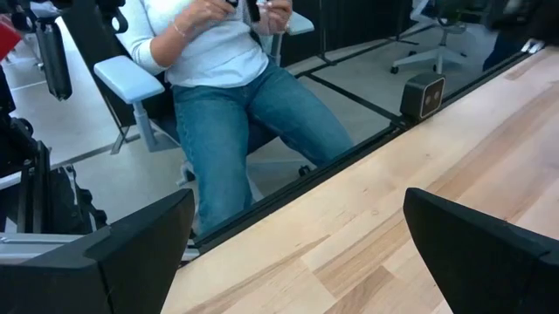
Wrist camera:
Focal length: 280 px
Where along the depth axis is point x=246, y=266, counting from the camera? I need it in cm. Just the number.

23.3

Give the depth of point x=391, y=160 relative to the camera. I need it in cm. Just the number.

31.3

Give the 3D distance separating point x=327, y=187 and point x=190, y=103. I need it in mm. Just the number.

460

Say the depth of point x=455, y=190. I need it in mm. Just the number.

273

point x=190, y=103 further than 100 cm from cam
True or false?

False.

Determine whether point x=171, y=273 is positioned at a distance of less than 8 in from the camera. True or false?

True.

